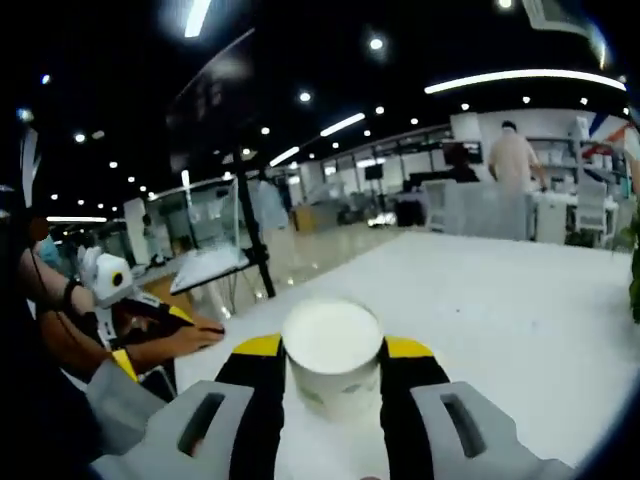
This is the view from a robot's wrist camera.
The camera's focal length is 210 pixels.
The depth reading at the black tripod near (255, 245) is 73.9 cm.
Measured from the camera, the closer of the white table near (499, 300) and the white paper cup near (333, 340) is the white paper cup.
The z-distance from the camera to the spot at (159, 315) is 25.2 cm.
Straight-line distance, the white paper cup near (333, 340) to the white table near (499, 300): 52.0 cm.
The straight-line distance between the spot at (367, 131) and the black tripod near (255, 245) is 549.9 cm.
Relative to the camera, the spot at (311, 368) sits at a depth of 8.2 cm.
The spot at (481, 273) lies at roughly 53.9 cm from the camera.
